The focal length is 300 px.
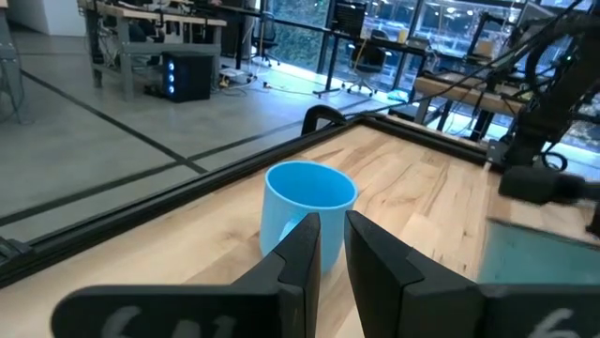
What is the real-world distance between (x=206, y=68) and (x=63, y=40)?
3405 mm

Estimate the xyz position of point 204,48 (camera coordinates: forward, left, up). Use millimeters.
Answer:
(3424, 1113, 1401)

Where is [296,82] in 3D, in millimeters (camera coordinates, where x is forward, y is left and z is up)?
(4943, 104, 1463)

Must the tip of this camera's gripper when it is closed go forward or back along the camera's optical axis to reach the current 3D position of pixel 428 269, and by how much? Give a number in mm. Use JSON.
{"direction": "back", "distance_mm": 46}

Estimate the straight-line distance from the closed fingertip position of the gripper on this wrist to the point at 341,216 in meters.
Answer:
0.151

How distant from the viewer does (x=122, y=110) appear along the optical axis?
2.830 meters

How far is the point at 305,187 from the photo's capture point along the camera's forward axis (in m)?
0.325

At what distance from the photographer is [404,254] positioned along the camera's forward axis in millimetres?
71

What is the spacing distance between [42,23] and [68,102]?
9.827ft

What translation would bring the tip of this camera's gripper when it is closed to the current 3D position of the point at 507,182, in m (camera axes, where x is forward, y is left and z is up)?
(0.133, -0.155, 0.011)

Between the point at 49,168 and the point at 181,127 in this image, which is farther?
the point at 181,127

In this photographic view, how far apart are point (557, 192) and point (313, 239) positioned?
228mm

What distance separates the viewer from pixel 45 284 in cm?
24.3

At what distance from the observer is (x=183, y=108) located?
3.137m

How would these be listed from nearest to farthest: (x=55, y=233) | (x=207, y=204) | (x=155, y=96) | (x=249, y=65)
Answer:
1. (x=55, y=233)
2. (x=207, y=204)
3. (x=155, y=96)
4. (x=249, y=65)

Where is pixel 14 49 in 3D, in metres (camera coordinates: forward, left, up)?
(2.081, 1.993, 0.847)

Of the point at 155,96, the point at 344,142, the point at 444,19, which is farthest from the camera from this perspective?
the point at 444,19

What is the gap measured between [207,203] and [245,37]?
4.762 m

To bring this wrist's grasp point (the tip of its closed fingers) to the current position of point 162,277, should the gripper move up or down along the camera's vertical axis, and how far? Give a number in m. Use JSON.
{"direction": "down", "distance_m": 0.075}

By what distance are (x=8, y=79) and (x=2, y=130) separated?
369 millimetres

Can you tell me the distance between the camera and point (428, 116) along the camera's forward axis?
7.046ft

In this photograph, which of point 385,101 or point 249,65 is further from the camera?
point 249,65

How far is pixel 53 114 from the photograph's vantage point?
249.3 centimetres

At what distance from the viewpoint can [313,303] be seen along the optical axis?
7.4 centimetres

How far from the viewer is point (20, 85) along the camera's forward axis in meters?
2.216

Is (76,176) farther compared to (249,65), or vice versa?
(249,65)

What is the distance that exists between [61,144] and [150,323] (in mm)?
2654
